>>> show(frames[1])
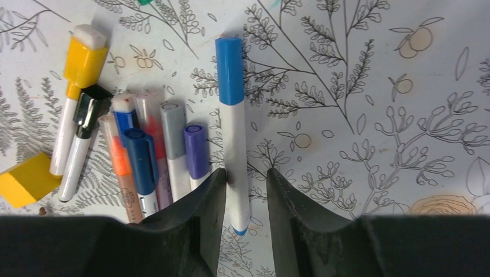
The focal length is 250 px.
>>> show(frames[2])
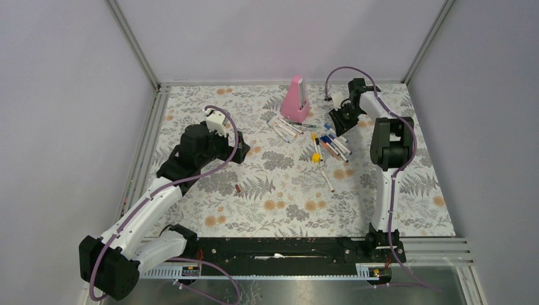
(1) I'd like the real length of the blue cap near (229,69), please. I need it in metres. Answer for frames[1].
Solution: 0.031 meters
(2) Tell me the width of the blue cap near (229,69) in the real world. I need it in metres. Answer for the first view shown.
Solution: 0.012 meters
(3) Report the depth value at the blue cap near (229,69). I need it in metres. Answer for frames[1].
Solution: 0.116 meters
